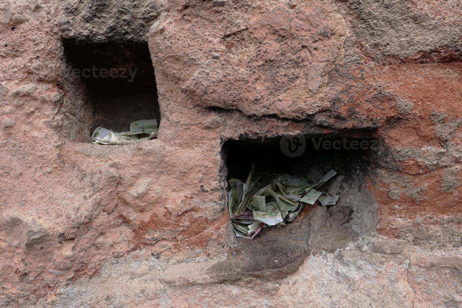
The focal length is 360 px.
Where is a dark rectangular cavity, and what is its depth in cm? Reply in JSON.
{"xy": [302, 162], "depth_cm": 102.1}
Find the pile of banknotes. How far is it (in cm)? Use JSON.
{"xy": [272, 200], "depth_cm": 94.4}
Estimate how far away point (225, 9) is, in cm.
70.8
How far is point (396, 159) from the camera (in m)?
0.738
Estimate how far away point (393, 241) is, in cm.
77.2
